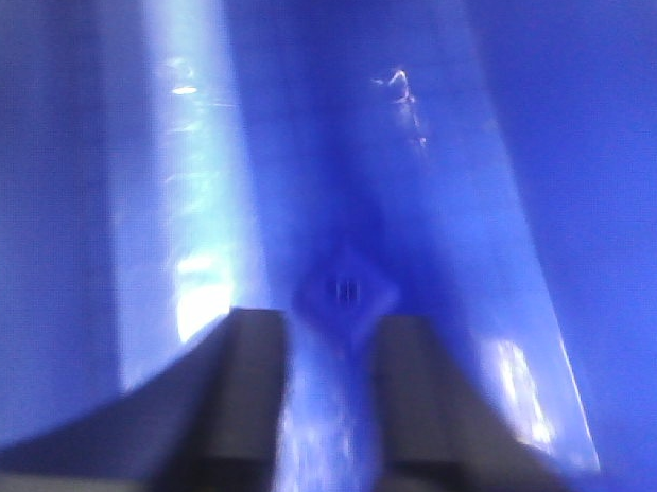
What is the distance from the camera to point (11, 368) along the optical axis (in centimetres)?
23.2

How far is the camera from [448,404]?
8.3 cm

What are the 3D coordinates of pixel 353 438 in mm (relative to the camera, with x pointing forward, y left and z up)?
(312, -15, -112)

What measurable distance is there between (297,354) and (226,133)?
0.568 ft

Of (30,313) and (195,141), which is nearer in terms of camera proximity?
(30,313)

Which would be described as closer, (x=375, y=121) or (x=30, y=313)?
(x=30, y=313)

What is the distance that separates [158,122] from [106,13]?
0.110 m

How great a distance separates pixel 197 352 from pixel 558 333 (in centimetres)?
31.7

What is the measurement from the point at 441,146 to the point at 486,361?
15.7cm

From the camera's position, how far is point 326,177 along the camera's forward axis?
0.382m

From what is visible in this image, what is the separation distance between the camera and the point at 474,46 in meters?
0.416

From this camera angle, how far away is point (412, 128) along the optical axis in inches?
15.63

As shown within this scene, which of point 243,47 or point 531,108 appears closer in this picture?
point 531,108

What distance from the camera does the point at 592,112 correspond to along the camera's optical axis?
299 mm

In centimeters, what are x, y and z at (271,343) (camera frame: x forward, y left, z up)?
(10.0, 1.1, -1.8)

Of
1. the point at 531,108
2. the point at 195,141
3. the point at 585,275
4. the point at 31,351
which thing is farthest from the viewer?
the point at 195,141

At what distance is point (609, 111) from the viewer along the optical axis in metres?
0.288

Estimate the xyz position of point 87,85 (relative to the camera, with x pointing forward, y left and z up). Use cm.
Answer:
(38.1, 17.8, 11.9)

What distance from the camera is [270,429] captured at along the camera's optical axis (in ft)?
0.273

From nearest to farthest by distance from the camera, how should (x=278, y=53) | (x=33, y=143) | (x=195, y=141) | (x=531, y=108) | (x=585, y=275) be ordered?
(x=33, y=143) < (x=585, y=275) < (x=531, y=108) < (x=195, y=141) < (x=278, y=53)

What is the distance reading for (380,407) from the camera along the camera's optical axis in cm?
8.9

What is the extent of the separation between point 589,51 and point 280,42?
0.743 feet

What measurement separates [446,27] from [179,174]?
24.5 centimetres
